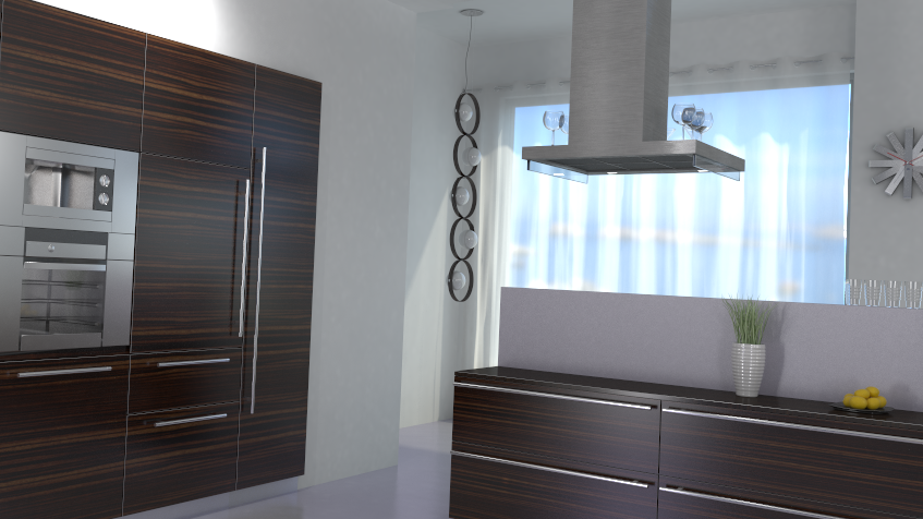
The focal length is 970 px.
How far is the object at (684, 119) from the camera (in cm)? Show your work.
Opposite edges: (682, 103), (681, 139)
Actual span ~ 18.9 cm
Span in the image = sqrt((682 - 681)**2 + (139 - 103)**2) = 36 px
Distance from the camera = focal length * actual span / span in the image = 970 * 18.9 / 36 = 509.2 cm
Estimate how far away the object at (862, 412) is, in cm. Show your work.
Opposite edges: (831, 407), (890, 412)
Actual span ~ 25.5 cm
Span in the image = sqrt((890 - 831)**2 + (412 - 407)**2) = 59 px
Distance from the camera = focal length * actual span / span in the image = 970 * 25.5 / 59 = 419.2 cm
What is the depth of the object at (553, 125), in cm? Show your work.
Opposite edges: (554, 110), (554, 145)
Actual span ~ 19.7 cm
Span in the image = 145 - 110 = 35 px
Distance from the camera = focal length * actual span / span in the image = 970 * 19.7 / 35 = 546.0 cm
